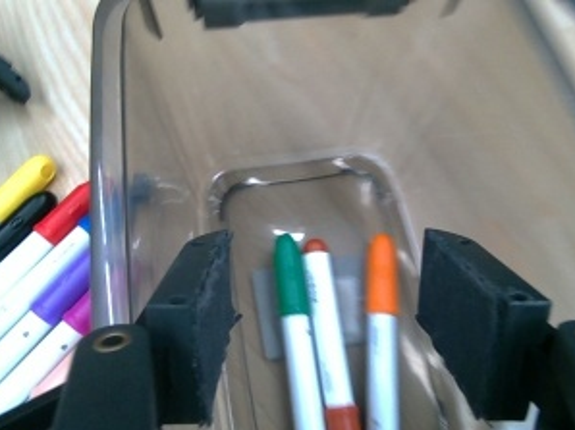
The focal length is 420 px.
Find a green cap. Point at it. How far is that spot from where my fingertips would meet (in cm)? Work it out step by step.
Where the fingertips would meet: pixel (323, 263), depth ≈ 11.2 cm
Green cap: pixel (290, 276), depth ≈ 22.8 cm
Forward = object depth - fingertip depth = 22.8 - 11.2 = 11.6 cm
Right of the fingertips ≈ -0.9 cm
Down from the fingertips ≈ 1.5 cm
Straight-line distance = √(forward² + right² + down²) = √(11.6² + (-0.9)² + 1.5²) = 11.7 cm
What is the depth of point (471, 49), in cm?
18.7
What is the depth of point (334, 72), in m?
0.218
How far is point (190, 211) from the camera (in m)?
0.242
